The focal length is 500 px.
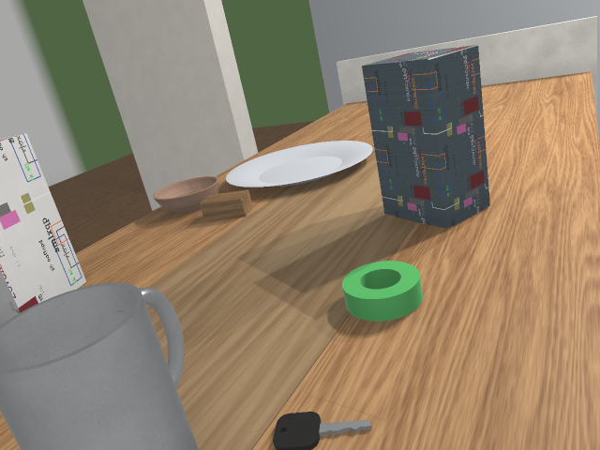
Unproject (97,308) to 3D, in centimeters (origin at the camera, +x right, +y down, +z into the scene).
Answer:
(-11.0, 4.6, 27.5)

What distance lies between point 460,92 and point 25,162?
1.396 ft

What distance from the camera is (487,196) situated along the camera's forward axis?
1.694 feet

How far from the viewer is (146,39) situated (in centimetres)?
196.5

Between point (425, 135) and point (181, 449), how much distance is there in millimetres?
341

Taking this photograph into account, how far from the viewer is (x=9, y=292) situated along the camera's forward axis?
1.541 feet

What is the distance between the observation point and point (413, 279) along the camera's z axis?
1.231 ft

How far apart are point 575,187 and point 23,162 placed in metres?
0.564

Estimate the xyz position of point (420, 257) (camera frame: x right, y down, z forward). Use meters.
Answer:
(0.109, 0.029, 0.451)

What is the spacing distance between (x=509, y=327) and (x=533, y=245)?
12.6 cm

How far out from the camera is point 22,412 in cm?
21.3

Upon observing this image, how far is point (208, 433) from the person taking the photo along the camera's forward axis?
0.974 feet

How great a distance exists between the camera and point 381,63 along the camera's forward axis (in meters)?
0.488

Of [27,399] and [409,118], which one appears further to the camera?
[409,118]

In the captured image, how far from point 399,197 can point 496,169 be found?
18.0 cm

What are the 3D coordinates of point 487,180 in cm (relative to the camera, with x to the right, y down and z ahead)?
(19.3, -4.6, 51.1)

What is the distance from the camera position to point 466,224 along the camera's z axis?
49.6 centimetres

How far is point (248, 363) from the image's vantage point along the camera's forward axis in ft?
1.161

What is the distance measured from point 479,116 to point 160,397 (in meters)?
0.392
